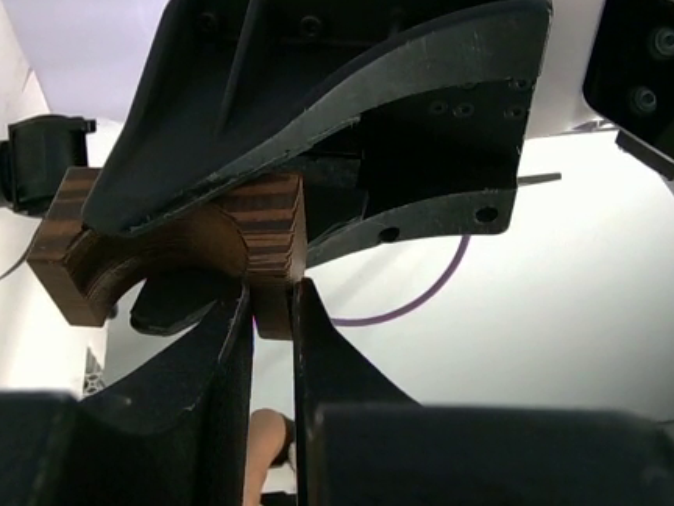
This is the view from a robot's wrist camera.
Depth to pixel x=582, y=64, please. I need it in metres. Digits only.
0.187
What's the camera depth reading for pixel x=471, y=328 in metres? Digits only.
1.544
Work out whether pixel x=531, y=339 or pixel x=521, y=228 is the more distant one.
pixel x=531, y=339
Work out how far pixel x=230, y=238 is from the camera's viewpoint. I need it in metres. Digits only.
0.151
